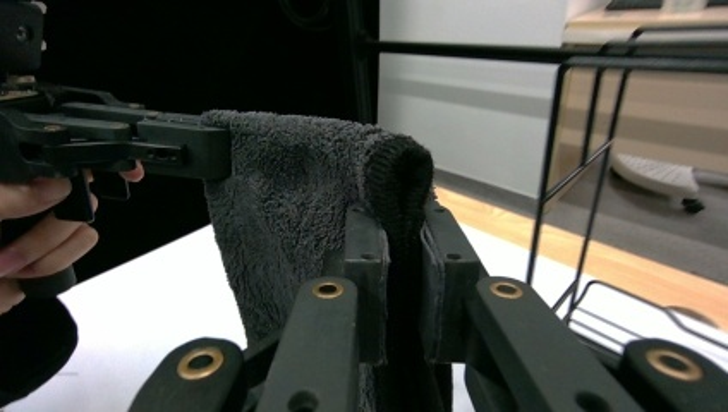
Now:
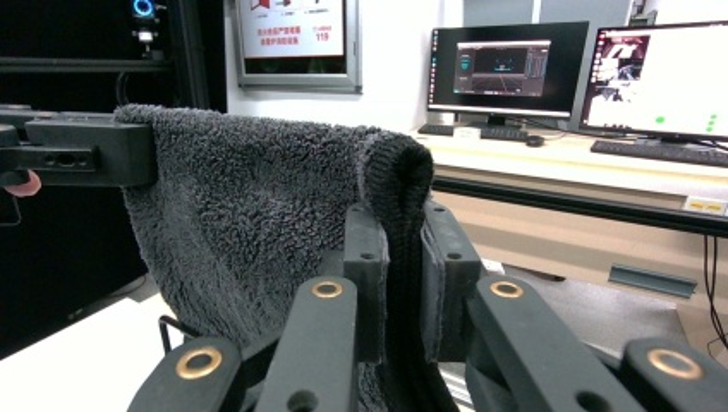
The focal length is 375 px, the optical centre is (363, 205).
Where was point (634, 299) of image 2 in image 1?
out of view
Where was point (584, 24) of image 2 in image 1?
out of view
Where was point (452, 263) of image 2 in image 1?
on the gripper
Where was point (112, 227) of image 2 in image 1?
hidden
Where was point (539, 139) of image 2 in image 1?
out of view
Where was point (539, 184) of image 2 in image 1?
out of view
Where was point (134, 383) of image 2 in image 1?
hidden
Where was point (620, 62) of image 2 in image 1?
out of view
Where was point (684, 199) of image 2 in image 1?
out of view
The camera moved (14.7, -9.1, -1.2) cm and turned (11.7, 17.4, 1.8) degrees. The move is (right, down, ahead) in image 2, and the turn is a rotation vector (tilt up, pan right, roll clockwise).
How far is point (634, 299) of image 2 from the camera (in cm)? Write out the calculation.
In image 1: out of view, so can't triangulate
Estimated depth ≈ 171.0 cm
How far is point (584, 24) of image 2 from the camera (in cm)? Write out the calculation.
In image 1: out of view, so can't triangulate
Estimated depth ≈ 137.0 cm
